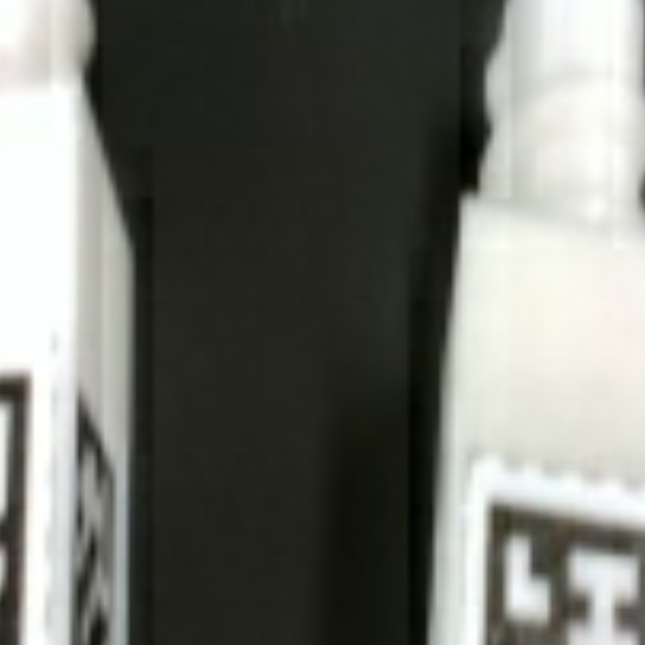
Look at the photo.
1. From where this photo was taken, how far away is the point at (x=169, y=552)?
Approximately 0.147 meters.
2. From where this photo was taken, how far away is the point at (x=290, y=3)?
Approximately 0.166 meters.
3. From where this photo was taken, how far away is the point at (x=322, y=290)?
Approximately 0.155 meters.
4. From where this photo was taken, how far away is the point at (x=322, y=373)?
Approximately 0.152 meters.
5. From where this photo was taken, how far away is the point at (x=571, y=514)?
Approximately 0.115 meters.
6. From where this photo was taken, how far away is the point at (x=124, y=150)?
Approximately 0.161 meters.
